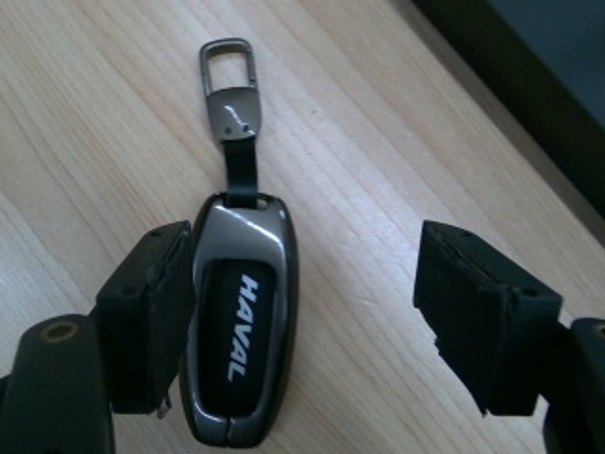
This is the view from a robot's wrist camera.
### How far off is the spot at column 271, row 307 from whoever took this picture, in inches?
5.5 in.

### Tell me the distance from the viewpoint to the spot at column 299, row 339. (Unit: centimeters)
15.7 cm.

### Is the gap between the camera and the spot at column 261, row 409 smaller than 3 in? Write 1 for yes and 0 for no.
0

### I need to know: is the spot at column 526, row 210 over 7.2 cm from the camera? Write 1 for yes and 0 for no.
1

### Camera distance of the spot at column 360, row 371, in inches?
6.2 in.

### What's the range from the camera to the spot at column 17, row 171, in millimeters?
154 mm.

